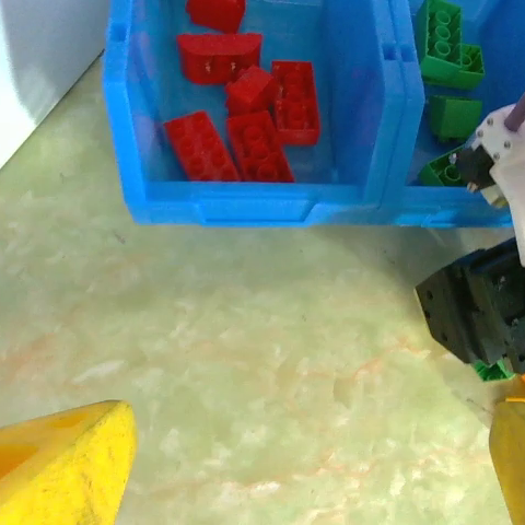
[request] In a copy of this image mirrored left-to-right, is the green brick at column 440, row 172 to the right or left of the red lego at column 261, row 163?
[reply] left
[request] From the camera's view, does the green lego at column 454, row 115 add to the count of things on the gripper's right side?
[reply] yes
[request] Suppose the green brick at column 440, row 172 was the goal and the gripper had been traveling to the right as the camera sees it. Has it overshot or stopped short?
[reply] stopped short
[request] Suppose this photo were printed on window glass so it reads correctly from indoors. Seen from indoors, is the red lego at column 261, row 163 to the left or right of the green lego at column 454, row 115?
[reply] left
